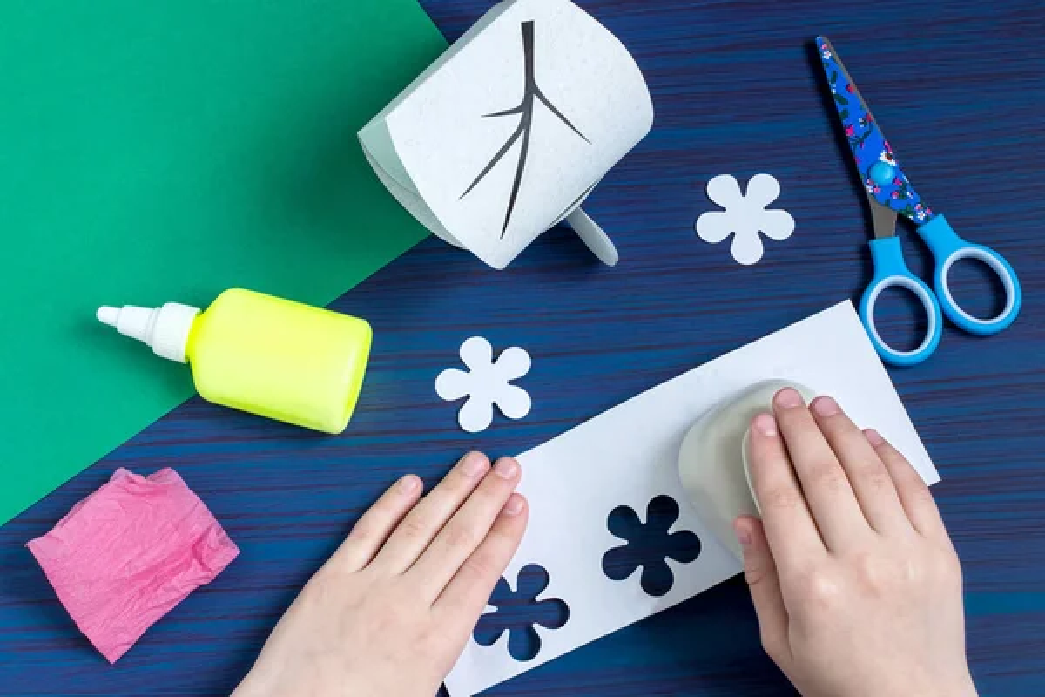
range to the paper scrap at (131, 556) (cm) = 60.9
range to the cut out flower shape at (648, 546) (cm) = 62.6
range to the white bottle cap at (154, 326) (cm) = 60.2
